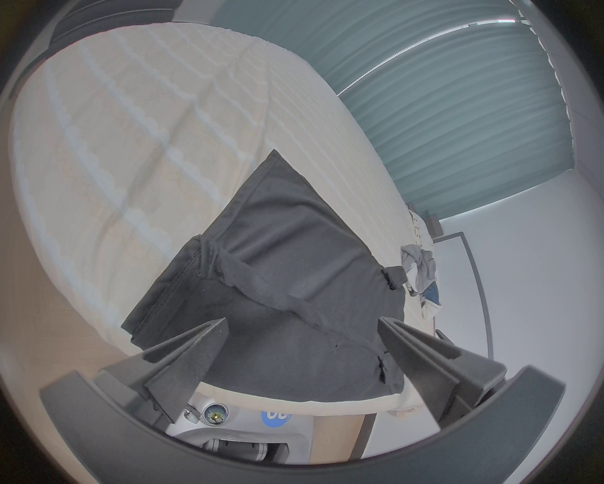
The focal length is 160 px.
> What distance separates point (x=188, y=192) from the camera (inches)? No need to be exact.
6 inches
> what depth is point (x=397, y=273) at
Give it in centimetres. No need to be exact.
45 centimetres
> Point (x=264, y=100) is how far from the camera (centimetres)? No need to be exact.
26 centimetres
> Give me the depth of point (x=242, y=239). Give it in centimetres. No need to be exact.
16 centimetres
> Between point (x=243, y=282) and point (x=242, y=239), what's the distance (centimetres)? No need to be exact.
4 centimetres
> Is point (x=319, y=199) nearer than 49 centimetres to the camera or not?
yes
